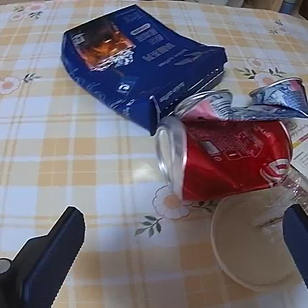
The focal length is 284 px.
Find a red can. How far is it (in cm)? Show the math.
Position in the image: (224, 158)
Edge pixels: (221, 198), (225, 121)
Size in the image = √((225 − 221)² + (198 − 121)²) = 77 px
Actual size ≈ 5.4 cm
Distance = focal length × actual size ÷ size in the image = 284 × 5.4 ÷ 77 = 19.9 cm
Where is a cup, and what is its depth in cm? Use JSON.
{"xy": [248, 253], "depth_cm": 19.7}
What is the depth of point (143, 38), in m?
0.325
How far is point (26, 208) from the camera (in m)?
0.189
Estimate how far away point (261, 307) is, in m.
0.171
